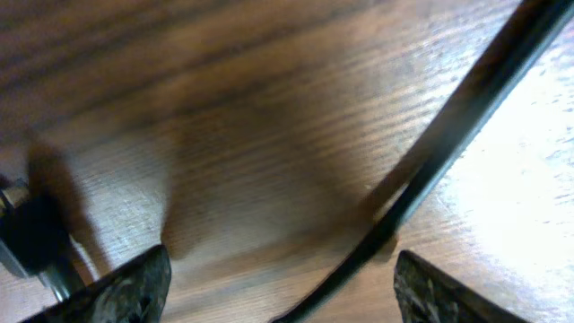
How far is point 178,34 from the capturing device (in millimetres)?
64

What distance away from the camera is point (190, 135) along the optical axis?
0.08 metres

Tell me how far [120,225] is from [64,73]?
0.161 ft

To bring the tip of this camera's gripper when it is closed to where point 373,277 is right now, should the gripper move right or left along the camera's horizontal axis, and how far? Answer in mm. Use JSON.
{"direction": "right", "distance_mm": 34}

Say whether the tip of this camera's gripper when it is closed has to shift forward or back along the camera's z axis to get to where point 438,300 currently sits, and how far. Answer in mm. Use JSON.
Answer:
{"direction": "back", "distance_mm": 25}

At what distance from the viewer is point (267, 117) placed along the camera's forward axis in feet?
0.25

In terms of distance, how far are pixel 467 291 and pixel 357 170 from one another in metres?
0.04

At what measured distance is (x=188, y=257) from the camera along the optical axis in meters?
0.10

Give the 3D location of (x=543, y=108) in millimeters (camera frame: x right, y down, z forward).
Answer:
(67, -14, 75)

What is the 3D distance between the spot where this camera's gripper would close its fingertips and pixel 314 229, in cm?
1.6

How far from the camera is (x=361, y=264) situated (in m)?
0.10

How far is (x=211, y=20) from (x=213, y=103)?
19 millimetres

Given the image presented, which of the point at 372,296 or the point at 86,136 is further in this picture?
the point at 372,296

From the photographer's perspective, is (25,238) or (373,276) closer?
(25,238)

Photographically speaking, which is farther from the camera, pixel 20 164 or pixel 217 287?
pixel 217 287

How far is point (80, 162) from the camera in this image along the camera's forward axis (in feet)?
0.27

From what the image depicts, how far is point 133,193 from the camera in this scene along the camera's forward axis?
0.09m

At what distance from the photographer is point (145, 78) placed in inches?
2.74

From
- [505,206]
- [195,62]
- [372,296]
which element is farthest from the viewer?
[372,296]

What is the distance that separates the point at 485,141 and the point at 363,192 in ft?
0.12

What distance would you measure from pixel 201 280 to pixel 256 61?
3.28 inches

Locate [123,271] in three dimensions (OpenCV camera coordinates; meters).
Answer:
(-0.042, 0.029, 0.075)

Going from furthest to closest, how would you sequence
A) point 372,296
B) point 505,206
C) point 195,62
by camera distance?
point 372,296, point 505,206, point 195,62

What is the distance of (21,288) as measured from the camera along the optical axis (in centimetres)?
11.0

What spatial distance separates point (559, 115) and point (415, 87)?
0.04 metres

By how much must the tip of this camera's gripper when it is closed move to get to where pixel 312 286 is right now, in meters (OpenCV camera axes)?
(0.011, 0.014, 0.017)

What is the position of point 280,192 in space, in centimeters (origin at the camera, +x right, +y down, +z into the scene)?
(-0.1, 1.0, 8.8)
